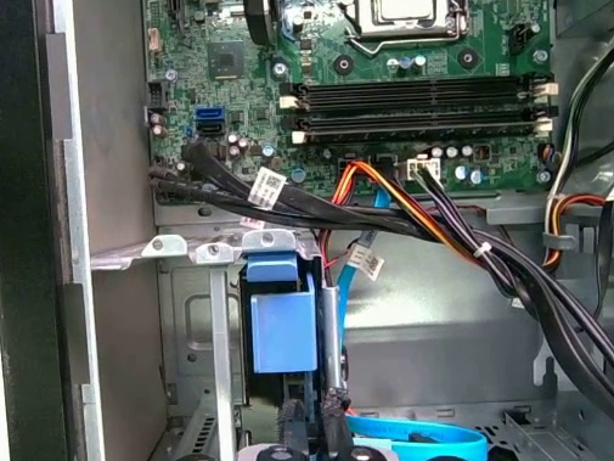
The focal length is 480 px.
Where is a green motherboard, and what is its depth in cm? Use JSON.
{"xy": [202, 51], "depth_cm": 29.2}
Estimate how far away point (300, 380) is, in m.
0.17
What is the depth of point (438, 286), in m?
0.32
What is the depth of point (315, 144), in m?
0.29
